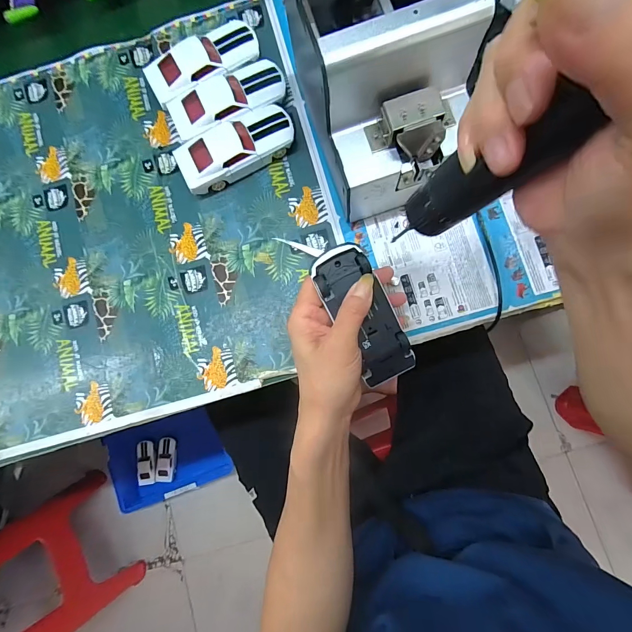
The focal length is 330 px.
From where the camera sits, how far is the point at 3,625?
1.124 metres

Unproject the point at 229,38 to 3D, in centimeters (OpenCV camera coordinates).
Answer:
(-9.6, -31.0, 37.3)

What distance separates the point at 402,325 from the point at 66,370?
1.221 feet

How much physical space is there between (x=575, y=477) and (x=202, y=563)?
46.56 inches

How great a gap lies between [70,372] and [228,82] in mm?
361

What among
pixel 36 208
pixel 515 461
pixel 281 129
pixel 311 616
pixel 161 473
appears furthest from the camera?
pixel 161 473

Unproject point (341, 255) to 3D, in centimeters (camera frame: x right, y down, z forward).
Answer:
(2.2, -5.2, 28.7)

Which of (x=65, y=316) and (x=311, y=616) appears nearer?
(x=311, y=616)

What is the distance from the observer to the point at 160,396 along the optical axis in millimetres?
360

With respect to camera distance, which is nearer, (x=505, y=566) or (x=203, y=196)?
(x=505, y=566)

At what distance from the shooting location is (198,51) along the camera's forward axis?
14.29 inches

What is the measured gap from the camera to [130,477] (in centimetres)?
105.7

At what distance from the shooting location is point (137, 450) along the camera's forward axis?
1.069m

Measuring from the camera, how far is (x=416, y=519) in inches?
16.23

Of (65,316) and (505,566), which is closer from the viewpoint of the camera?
(505,566)

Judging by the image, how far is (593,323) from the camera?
0.665ft

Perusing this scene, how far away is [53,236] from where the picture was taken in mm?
391

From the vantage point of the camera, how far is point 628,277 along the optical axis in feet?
0.531

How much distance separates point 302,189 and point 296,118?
8.7 cm

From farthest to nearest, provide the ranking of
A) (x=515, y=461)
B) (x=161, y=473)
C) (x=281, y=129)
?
(x=161, y=473)
(x=515, y=461)
(x=281, y=129)

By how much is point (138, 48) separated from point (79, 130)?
0.123 metres

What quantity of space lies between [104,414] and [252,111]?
0.365m

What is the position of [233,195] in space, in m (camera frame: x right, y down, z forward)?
(-0.094, -0.136, 0.378)
